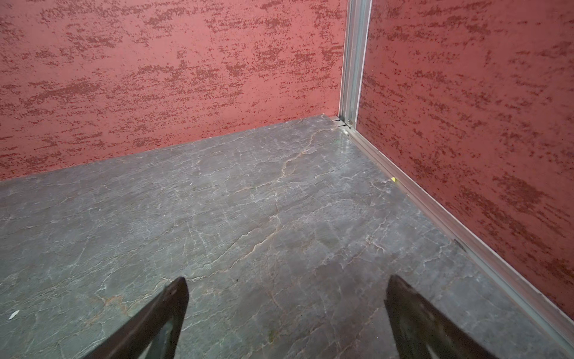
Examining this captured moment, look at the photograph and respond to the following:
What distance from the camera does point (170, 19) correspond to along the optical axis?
332 mm

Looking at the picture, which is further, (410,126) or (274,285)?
(410,126)

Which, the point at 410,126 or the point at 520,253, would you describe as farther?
the point at 410,126

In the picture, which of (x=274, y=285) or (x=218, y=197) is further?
(x=218, y=197)

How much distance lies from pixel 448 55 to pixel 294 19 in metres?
0.258

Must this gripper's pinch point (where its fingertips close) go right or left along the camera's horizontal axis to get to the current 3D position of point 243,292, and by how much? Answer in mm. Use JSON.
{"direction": "left", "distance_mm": 38}

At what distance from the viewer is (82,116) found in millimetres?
379

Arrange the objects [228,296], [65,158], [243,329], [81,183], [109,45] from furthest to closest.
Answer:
[65,158] > [81,183] > [109,45] > [228,296] > [243,329]

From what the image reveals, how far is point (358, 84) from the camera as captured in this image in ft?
1.452

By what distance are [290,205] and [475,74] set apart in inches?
10.28

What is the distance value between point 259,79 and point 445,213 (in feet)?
1.293

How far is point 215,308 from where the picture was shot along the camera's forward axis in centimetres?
18.7

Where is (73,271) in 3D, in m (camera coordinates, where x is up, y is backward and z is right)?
(-0.103, -0.229, -0.238)

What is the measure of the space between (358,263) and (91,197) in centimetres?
40.5

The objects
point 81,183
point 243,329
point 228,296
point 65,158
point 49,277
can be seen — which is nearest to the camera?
point 243,329

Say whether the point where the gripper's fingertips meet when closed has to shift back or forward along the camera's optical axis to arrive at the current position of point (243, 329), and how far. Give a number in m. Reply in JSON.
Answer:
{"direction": "forward", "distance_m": 0.078}

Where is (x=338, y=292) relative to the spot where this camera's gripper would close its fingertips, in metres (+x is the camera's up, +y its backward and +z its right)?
(-0.052, -0.093, 0.052)

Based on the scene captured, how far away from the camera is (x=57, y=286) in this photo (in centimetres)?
21.7

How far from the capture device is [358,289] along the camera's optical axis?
18.8 centimetres

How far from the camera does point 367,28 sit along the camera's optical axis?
0.385 meters

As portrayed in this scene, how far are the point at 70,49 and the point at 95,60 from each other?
31 millimetres

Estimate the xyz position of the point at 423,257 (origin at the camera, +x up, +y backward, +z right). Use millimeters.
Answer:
(-79, -204, 142)

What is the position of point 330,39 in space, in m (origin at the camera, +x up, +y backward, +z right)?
(0.257, -0.411, 0.096)

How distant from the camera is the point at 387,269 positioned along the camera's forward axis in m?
0.198

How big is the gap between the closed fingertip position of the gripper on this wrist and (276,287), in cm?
11.4

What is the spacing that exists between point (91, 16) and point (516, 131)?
0.574 m

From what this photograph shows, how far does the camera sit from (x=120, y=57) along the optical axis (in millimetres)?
343
